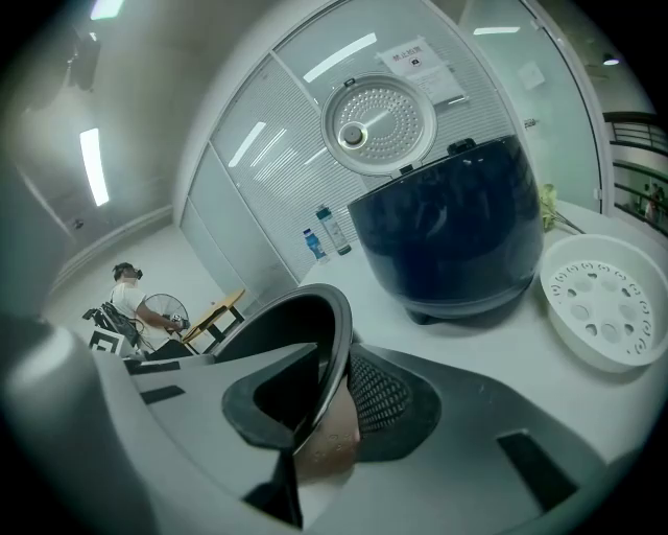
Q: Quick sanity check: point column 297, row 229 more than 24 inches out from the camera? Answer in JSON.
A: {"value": true}
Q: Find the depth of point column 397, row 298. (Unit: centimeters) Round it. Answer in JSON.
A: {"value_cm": 21}
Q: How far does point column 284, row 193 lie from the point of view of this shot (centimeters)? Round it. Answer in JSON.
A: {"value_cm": 122}
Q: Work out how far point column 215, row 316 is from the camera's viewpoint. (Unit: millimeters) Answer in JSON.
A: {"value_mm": 1298}
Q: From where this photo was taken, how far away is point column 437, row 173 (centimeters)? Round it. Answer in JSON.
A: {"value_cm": 10}
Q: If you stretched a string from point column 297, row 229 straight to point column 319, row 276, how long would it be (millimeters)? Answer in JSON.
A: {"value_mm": 817}
